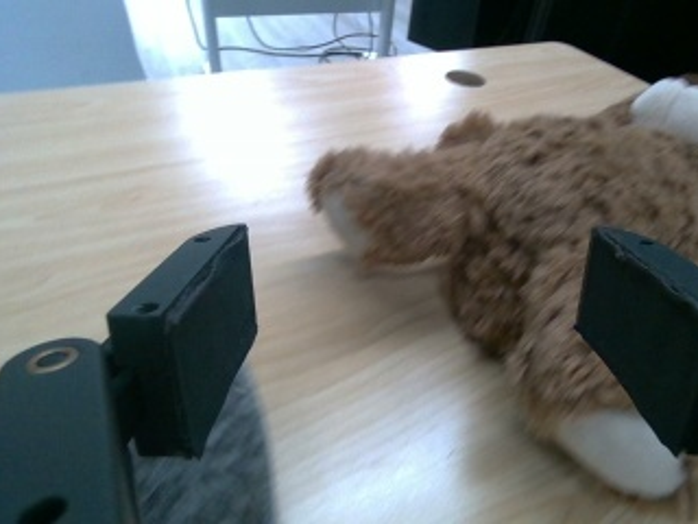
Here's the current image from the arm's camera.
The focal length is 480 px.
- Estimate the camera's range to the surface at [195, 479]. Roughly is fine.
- 198 mm
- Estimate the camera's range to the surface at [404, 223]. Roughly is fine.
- 241 mm
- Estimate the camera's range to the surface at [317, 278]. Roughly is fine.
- 301 mm
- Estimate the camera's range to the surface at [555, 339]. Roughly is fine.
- 179 mm
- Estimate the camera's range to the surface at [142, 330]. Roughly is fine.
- 72 mm
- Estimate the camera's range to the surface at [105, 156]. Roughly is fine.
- 389 mm
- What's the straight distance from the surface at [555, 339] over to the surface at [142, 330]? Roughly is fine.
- 156 mm
